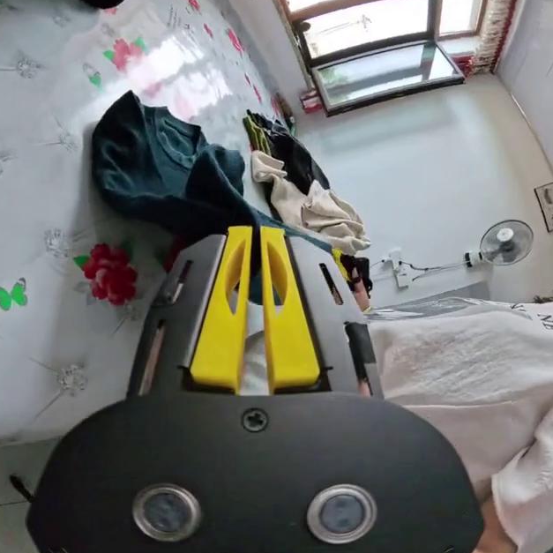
(1) Estimate how far from the lens the spot at pixel x=341, y=44 is. I need it in meters.
Solution: 1.92 meters
(2) The spot at pixel x=328, y=63 — depth in meters?
Solution: 2.08 meters
(3) What is the depth value of the spot at pixel x=452, y=179 in meters?
Solution: 2.16 meters
(4) Depth of the spot at pixel x=220, y=129 from the viewer in meters?
Solution: 0.76 meters
(5) Which is nearest the camera out of the spot at pixel x=120, y=75 and the spot at pixel x=265, y=54?
Solution: The spot at pixel x=120, y=75
